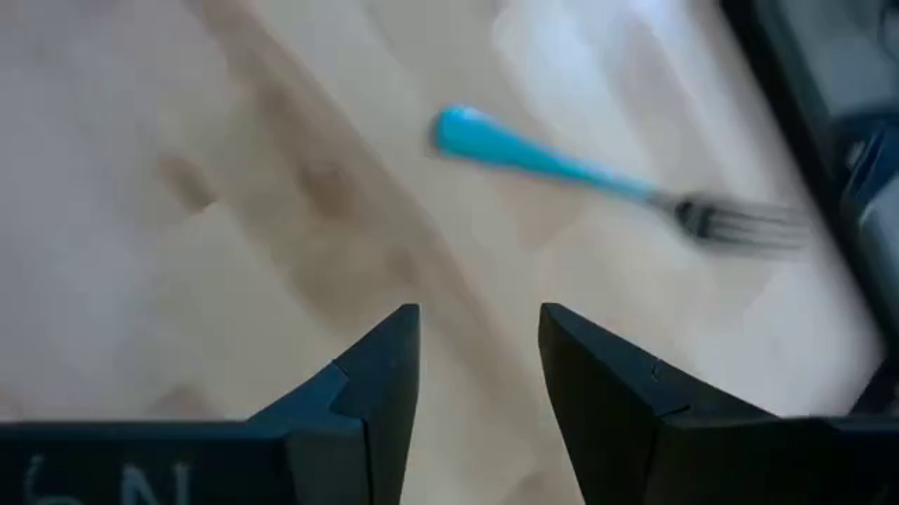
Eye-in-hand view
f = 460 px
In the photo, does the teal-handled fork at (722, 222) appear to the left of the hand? no
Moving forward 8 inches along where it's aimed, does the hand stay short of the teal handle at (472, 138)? no
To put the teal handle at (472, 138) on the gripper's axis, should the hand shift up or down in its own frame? up
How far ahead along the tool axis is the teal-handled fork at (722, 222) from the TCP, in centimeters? 14.7 centimeters
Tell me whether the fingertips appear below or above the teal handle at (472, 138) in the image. below
